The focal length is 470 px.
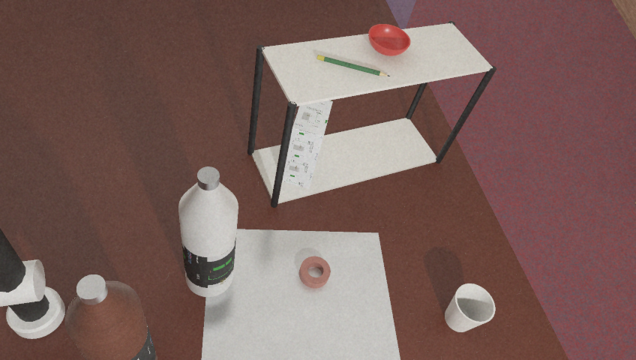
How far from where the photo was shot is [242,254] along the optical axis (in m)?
0.923

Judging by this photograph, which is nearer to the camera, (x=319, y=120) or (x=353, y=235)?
(x=319, y=120)

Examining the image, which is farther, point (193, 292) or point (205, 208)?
point (193, 292)

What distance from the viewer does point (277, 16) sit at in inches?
56.24

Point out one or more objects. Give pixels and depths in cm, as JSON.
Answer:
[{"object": "box", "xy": [306, 142], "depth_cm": 93.0}, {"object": "cup", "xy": [471, 307], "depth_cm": 91.6}, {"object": "pen", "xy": [351, 65], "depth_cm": 85.4}]

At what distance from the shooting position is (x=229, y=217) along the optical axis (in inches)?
27.12

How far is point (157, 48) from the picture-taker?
4.082 ft

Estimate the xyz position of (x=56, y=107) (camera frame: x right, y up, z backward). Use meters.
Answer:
(-0.595, 0.165, -1.064)

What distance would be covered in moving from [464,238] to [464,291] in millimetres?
176

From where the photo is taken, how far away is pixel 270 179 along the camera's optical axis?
1040 mm

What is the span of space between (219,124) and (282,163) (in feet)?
1.007

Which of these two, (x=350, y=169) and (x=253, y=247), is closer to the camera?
(x=253, y=247)

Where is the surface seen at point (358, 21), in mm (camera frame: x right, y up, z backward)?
(128, 506, -1489)

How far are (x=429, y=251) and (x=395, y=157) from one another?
10.20 inches

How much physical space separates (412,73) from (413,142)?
0.333 m

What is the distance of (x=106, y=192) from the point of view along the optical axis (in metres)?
0.954

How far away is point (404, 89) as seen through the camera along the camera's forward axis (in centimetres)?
132.3

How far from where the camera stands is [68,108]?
106.9 centimetres
